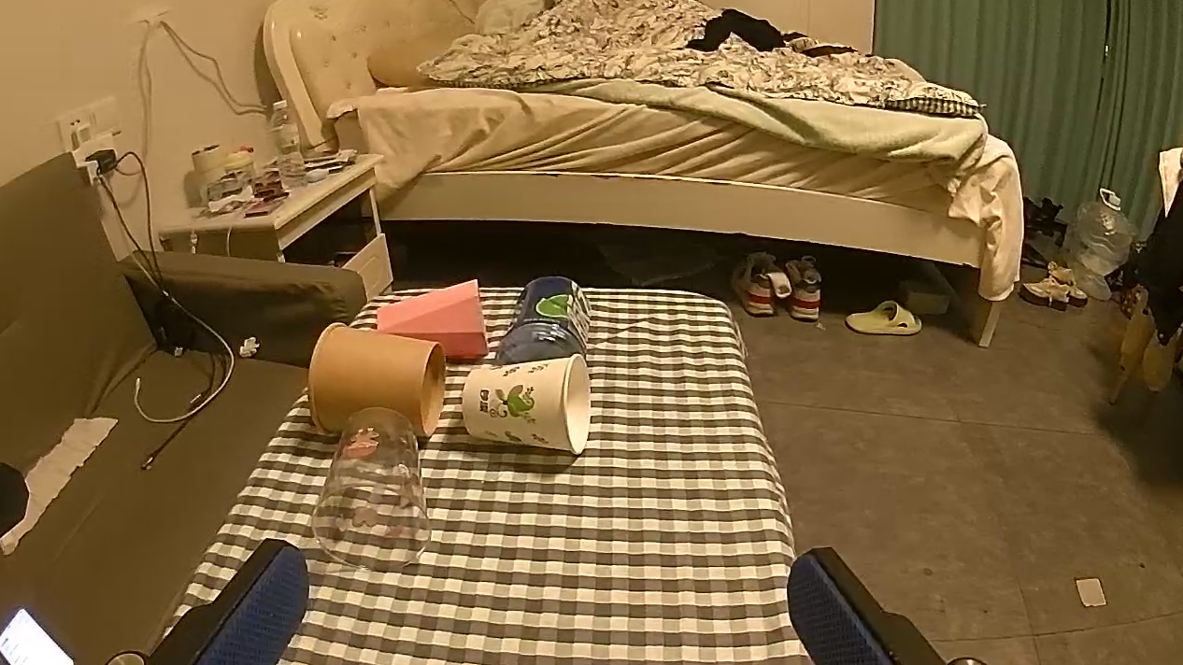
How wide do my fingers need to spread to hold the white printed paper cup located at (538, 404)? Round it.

0.06 meters

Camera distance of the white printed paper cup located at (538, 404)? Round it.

0.39 meters

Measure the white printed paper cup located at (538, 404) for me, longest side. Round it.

0.09 meters

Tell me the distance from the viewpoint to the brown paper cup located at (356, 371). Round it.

0.39 meters

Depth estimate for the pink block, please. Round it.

0.49 meters

